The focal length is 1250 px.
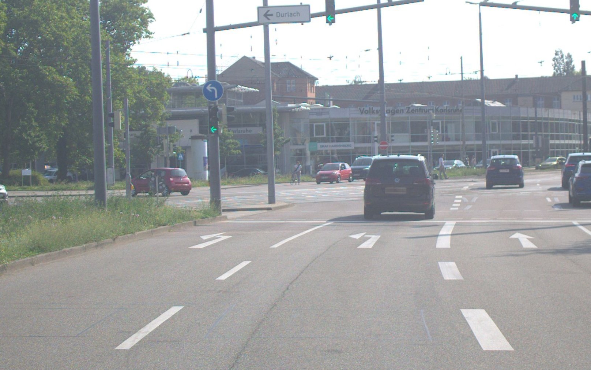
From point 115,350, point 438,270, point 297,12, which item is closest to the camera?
point 115,350

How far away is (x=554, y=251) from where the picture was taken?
21.2 m

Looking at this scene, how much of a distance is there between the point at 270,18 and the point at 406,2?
3.88m

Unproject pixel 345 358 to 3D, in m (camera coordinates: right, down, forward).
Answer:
(0.39, 1.36, 9.93)

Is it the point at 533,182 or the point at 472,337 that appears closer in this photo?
the point at 472,337

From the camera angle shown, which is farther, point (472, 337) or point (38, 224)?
point (38, 224)

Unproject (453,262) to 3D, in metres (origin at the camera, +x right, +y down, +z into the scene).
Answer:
(2.41, 1.17, 19.11)

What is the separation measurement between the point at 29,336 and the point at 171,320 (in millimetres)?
1567

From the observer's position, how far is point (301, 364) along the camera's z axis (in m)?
9.46

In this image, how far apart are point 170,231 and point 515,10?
46.7 feet

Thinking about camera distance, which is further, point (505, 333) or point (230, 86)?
point (230, 86)

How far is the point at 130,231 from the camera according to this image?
23.6 metres

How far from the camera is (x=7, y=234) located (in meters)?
20.8

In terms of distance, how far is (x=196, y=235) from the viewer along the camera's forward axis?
25.6 metres

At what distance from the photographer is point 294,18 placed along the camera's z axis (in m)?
35.4

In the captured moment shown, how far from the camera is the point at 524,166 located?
2340 inches

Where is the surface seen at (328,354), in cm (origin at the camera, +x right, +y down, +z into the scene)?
(26, 135, 1006)

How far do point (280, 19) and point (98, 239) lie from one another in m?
15.3

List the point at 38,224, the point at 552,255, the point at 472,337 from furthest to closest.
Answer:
the point at 38,224
the point at 552,255
the point at 472,337

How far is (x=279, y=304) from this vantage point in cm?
1350

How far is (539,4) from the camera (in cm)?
3553

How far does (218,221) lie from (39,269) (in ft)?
45.2

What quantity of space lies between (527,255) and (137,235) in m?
7.59
